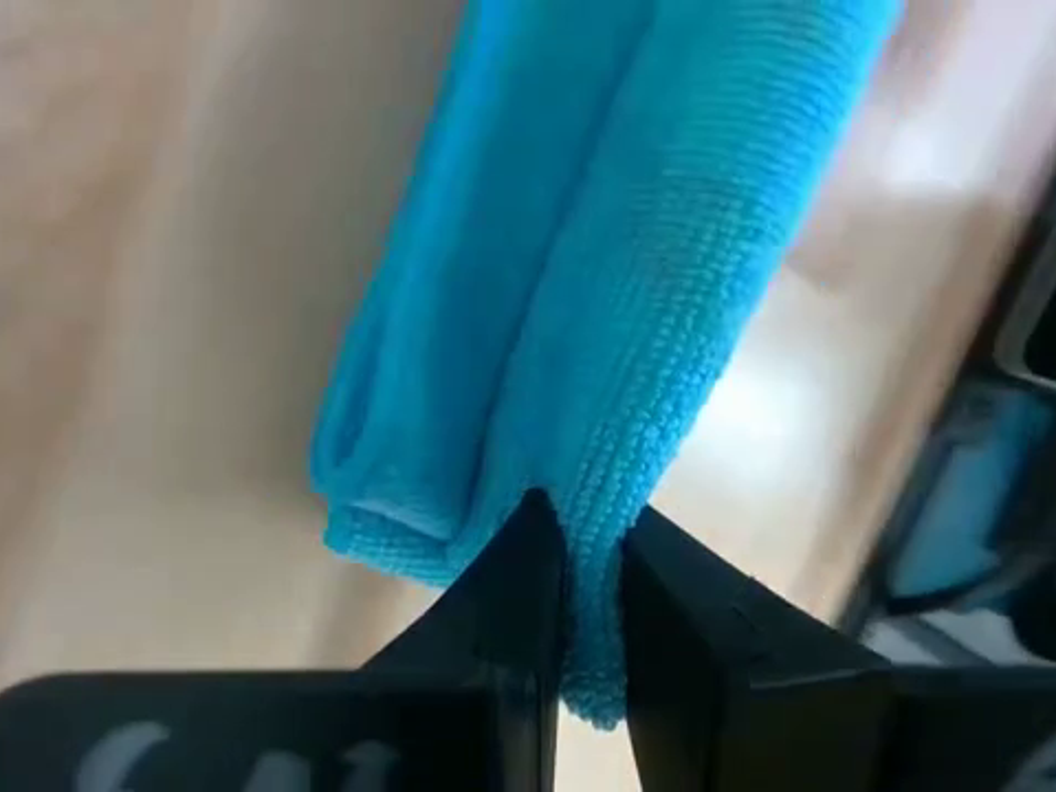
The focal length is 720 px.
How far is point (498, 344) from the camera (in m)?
0.112
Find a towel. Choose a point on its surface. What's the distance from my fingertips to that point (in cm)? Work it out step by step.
Where the fingertips would meet: at (576, 529), depth ≈ 11.0 cm
Towel: at (632, 135), depth ≈ 10.0 cm
Forward = object depth - fingertip depth = 10.0 - 11.0 = -1.0 cm
Right of the fingertips ≈ 0.7 cm
Down from the fingertips ≈ -5.7 cm
Total distance = sqrt(forward^2 + right^2 + down^2) = sqrt((-1.0)^2 + 0.7^2 + (-5.7)^2) = 5.8 cm
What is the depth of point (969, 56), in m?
0.140
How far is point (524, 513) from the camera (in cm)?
9.7
